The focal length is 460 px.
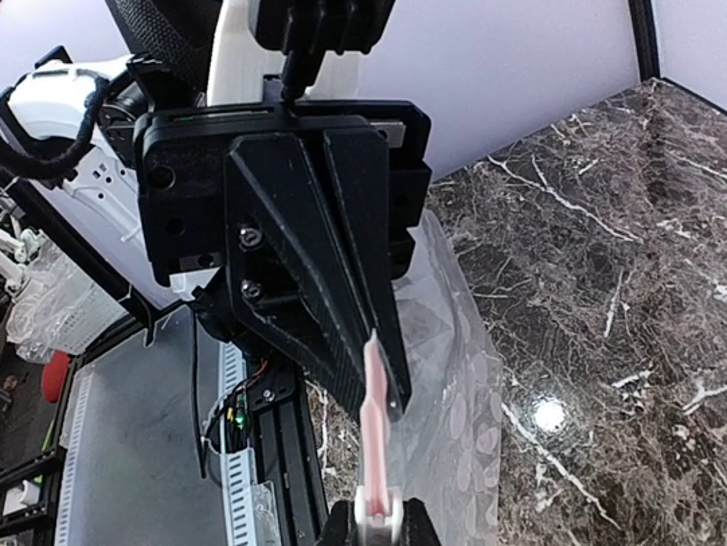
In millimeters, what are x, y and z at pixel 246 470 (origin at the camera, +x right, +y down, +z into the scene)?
(-135, 224, 483)

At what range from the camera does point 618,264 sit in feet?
1.474

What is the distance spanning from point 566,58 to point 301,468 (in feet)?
2.321

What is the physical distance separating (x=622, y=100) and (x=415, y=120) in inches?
25.68

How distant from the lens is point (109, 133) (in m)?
0.239

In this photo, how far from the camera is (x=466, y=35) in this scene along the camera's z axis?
0.599m

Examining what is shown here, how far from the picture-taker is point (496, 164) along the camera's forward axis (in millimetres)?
651

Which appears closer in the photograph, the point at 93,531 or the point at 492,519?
the point at 492,519

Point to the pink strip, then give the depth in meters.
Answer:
(375,406), 0.092 meters

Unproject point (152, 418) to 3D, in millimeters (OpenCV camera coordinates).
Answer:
(-315, 214, 612)

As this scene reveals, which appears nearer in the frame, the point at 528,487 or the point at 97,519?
the point at 528,487

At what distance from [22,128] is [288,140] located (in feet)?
1.258

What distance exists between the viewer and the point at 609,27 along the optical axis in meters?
0.618

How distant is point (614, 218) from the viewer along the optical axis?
490 millimetres

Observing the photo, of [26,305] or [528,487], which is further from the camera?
[26,305]

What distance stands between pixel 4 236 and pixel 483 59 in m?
1.233

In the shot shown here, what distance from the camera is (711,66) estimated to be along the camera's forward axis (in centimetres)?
51.8

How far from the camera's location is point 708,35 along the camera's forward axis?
1.590ft
